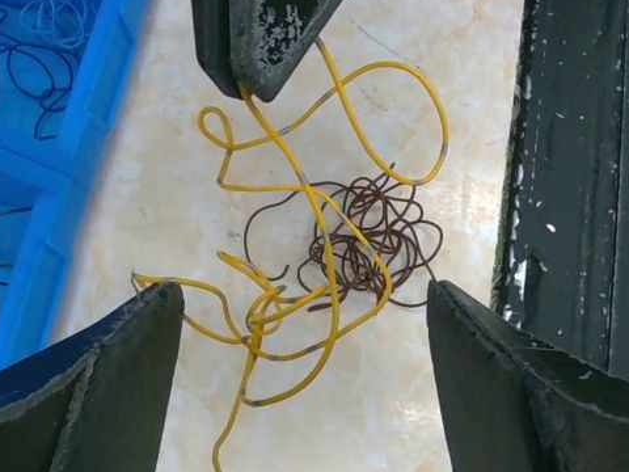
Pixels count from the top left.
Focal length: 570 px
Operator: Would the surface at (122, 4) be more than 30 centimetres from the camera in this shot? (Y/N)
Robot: Y
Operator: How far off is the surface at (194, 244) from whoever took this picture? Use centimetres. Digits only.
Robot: 36.7
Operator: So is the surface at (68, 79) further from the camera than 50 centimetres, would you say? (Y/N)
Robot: N
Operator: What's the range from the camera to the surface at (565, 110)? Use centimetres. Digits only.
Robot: 37.6
